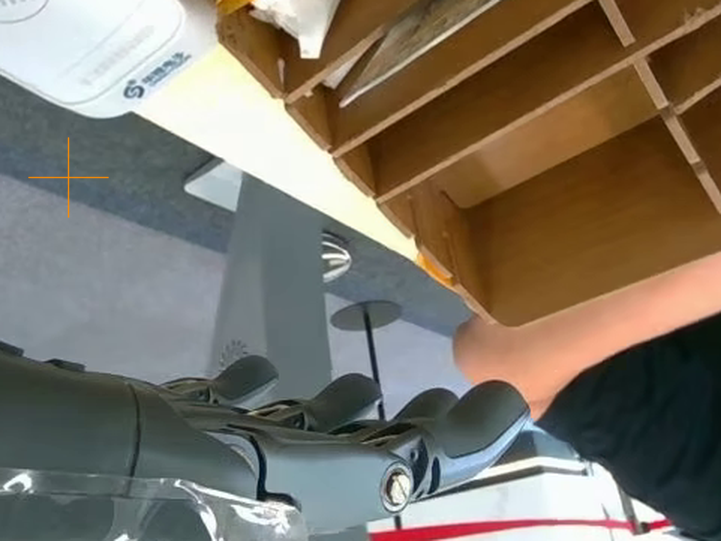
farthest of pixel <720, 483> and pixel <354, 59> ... pixel <720, 483>
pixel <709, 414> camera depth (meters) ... 0.60
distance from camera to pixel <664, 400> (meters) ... 0.58
